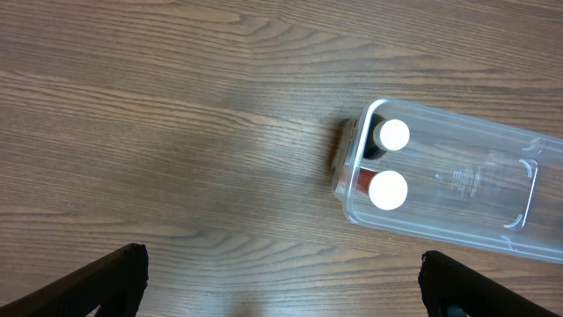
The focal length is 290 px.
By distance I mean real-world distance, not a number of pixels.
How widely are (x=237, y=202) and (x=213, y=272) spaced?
0.099m

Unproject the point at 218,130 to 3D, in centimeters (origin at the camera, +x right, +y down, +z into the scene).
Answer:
(-8.3, -3.7, 36.9)

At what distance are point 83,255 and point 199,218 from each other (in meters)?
0.152

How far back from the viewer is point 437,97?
0.396m

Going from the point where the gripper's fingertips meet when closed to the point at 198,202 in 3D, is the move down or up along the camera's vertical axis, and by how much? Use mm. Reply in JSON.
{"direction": "down", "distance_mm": 23}

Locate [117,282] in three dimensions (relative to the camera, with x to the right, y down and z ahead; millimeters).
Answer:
(-46, 34, 79)

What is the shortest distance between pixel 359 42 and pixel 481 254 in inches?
13.87

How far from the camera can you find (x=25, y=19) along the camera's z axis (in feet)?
1.119

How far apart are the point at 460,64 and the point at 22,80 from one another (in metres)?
0.569

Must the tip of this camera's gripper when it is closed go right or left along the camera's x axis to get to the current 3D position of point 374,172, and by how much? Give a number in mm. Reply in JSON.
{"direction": "right", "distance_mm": 89}

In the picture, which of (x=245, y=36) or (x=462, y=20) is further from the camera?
(x=462, y=20)

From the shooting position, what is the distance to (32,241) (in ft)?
1.157

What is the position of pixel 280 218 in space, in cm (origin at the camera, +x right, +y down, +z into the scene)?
(-0.3, 7.9, 38.2)

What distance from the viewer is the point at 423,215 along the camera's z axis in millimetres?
401

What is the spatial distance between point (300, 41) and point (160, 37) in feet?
0.582

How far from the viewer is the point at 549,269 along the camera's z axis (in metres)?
0.425

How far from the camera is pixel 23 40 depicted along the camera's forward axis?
0.342 meters

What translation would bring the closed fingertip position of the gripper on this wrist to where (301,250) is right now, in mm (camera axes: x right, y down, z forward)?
(26, 89, 291)

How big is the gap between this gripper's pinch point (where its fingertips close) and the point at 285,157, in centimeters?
28.6

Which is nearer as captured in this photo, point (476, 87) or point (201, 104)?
point (201, 104)

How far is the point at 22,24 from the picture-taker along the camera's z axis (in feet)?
1.119

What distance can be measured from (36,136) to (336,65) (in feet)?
1.272

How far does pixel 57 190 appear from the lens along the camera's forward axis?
353 millimetres

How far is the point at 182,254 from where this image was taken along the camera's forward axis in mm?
371

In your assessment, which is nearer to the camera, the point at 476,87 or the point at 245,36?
the point at 245,36
